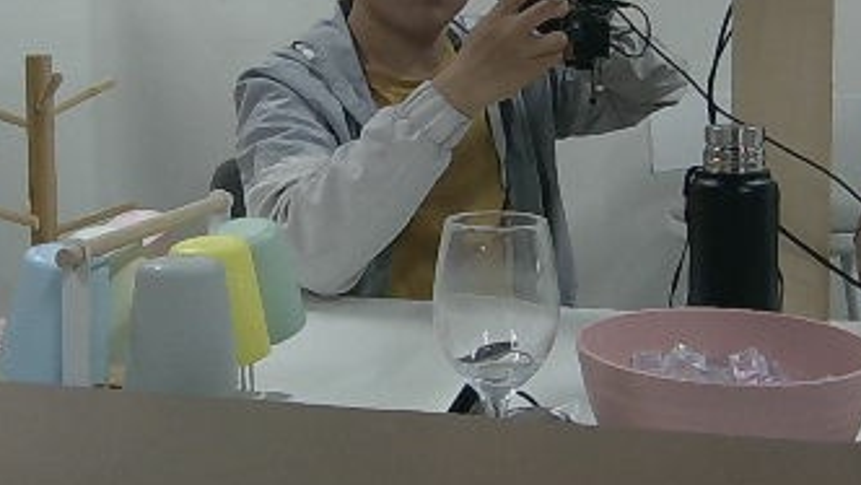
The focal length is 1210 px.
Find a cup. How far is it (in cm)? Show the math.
Location: (180, 348)
Opposite edges: (130, 320), (228, 328)
Span in pixels = √((228 - 130)² + (328 - 320)²) = 98 px
Real span ≈ 6.2 cm
Distance = focal length × real span / span in pixels = 1210 × 6.2 / 98 = 76.6 cm
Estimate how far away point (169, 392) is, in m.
0.761
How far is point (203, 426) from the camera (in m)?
0.631
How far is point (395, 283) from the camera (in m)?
1.438
